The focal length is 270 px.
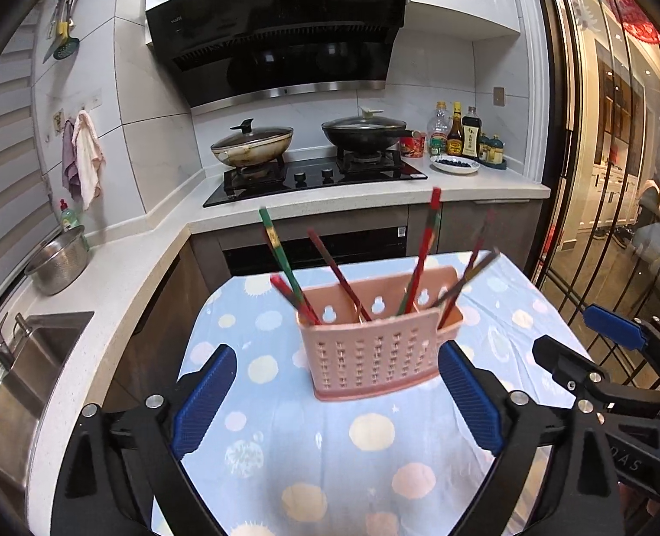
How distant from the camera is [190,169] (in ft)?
3.368

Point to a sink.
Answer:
(31, 355)

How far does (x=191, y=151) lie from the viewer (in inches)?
40.43

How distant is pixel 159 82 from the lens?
0.665 m

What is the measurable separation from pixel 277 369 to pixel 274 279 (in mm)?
232

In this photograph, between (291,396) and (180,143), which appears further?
(180,143)

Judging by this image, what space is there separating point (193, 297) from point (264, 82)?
89.8 centimetres

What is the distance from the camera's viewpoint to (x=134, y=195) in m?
0.638

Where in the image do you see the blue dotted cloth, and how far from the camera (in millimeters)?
[335, 442], 265 millimeters

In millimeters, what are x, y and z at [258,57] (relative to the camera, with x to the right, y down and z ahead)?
(-291, -836, 788)

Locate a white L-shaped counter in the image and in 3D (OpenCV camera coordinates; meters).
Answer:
[131,256], at (-0.542, -0.032, 0.580)

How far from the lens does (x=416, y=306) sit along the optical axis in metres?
0.320

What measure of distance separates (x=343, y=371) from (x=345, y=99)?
3.887 feet

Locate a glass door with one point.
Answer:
(616, 204)

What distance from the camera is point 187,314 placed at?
0.673 m

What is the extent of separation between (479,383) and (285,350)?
13.50 inches

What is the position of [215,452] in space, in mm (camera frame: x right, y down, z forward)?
(-143, 229, 250)

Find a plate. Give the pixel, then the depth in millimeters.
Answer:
(456, 164), 904 millimeters

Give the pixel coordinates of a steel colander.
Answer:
(60,264)

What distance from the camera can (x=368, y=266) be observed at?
526mm

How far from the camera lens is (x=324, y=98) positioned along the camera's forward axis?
1.046 metres

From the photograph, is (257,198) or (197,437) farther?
(257,198)

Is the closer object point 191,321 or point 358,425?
point 358,425
